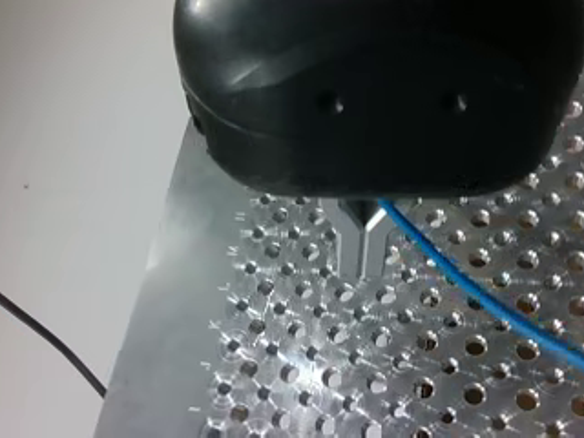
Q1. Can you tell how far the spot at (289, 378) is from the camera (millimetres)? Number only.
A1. 251

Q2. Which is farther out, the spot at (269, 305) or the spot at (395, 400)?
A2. spot at (269, 305)

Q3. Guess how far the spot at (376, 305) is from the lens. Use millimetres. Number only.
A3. 254

